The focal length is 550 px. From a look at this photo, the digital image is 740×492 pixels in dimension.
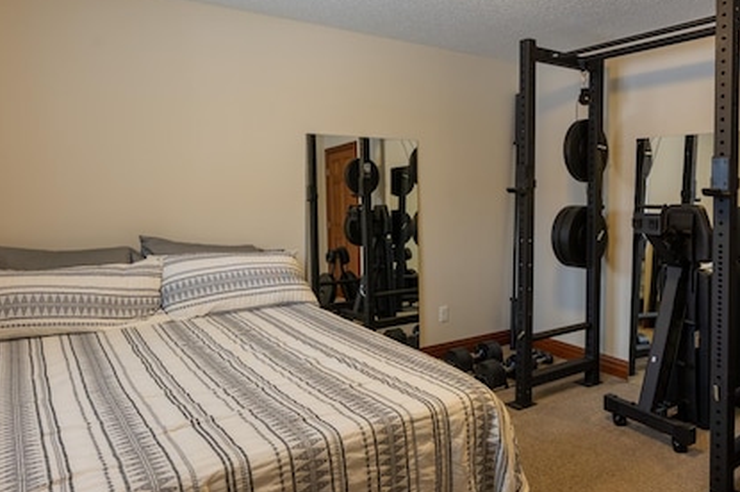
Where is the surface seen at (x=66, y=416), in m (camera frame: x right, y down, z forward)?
(-0.78, 0.43, 1.53)

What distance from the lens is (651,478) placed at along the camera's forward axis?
241cm

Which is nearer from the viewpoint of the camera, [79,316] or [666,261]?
[79,316]

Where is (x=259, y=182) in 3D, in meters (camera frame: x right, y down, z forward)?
(-0.64, -0.38, 3.26)

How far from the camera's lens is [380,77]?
362 centimetres

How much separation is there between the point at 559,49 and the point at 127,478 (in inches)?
145

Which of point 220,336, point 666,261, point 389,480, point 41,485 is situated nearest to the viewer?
point 41,485

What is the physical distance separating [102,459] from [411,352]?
3.40ft

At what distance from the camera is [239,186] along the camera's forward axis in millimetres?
3205

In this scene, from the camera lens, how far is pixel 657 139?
10.8 feet

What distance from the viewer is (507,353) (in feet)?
13.8

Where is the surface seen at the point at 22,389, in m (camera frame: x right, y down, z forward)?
(-1.02, 0.41, 1.75)

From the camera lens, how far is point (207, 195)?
3.12m

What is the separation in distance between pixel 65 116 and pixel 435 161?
7.54 feet

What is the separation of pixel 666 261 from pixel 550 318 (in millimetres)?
1475

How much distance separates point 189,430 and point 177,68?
218 centimetres

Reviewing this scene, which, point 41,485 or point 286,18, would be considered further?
point 286,18

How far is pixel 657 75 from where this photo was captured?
10.7ft

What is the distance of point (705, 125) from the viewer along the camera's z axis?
3060 mm

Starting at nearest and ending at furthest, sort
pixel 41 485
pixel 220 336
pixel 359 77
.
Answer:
1. pixel 41 485
2. pixel 220 336
3. pixel 359 77

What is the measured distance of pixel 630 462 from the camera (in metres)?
2.55

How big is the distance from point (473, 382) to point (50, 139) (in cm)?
231

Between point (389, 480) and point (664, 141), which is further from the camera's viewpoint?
point (664, 141)
